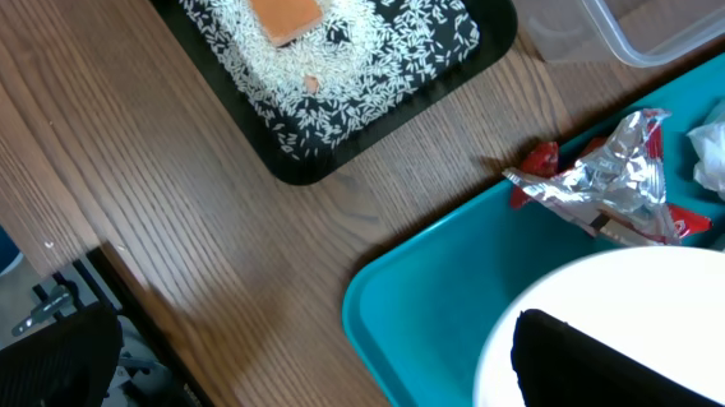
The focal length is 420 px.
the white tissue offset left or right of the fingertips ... right: 27.0cm
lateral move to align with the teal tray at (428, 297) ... right: 8.8cm
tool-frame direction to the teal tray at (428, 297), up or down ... down
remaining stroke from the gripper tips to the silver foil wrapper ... 18.1cm
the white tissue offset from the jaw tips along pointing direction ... 20.1cm
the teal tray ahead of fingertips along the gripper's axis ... 18.4cm
